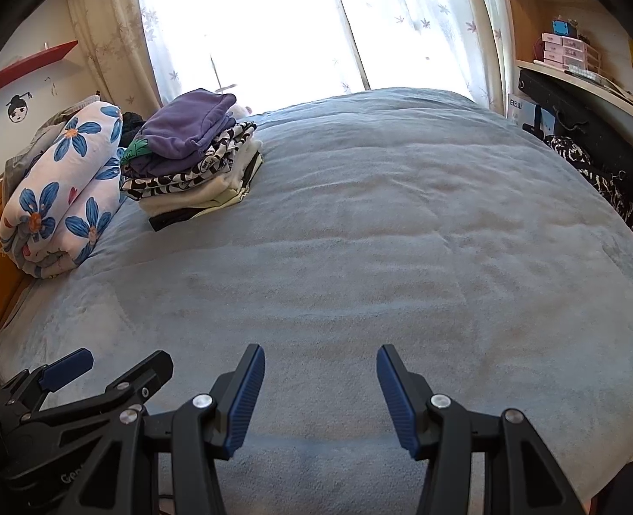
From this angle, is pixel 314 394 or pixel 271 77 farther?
pixel 271 77

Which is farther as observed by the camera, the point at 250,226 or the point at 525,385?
the point at 250,226

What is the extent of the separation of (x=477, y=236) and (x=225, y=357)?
36.2cm

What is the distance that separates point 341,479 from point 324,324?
0.156 meters

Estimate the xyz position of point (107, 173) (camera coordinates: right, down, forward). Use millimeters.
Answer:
(-801, -344, 738)

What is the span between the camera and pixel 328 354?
234 millimetres

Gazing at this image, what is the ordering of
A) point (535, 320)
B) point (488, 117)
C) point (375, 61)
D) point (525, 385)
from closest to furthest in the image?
point (525, 385) < point (535, 320) < point (488, 117) < point (375, 61)

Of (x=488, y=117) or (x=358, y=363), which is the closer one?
(x=358, y=363)

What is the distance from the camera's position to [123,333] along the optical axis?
337mm

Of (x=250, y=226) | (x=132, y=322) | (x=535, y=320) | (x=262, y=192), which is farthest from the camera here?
(x=262, y=192)

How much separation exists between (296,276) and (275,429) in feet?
0.636

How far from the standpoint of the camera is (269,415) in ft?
0.652

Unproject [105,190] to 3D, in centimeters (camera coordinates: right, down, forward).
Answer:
(-78.5, -27.3, 72.9)

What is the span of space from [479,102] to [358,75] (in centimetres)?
63.2

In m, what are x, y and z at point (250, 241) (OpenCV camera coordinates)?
(-0.110, -0.027, 0.429)

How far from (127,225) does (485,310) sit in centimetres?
93.7

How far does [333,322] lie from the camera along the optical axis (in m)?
0.265

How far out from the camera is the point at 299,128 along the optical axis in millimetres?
878

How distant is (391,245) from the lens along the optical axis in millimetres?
336

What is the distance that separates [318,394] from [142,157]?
582 millimetres

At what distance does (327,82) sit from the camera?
1.156 meters

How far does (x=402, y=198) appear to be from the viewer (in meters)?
0.419

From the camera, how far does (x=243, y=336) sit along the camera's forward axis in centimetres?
27.6
